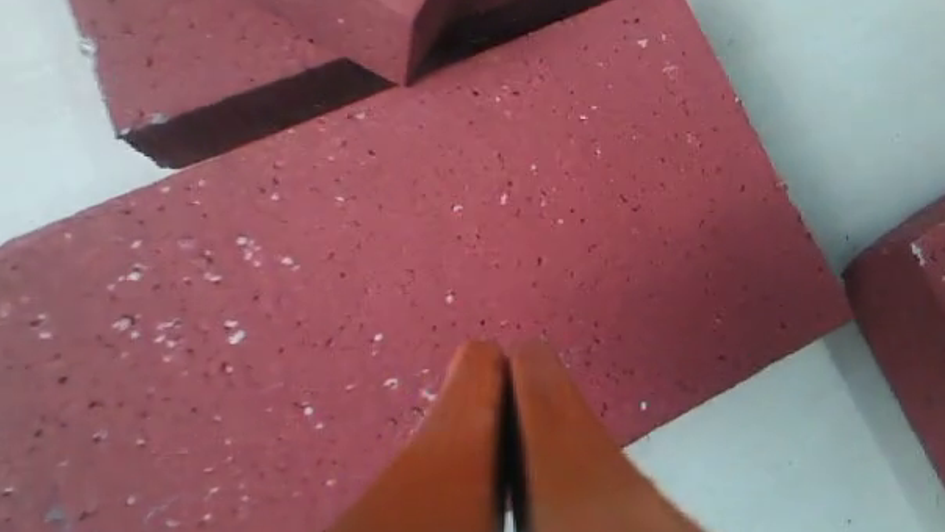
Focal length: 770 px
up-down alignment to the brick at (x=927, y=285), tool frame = down by 3 cm
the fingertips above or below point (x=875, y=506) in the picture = above
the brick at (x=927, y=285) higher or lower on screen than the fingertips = higher
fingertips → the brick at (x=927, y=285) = 16 cm
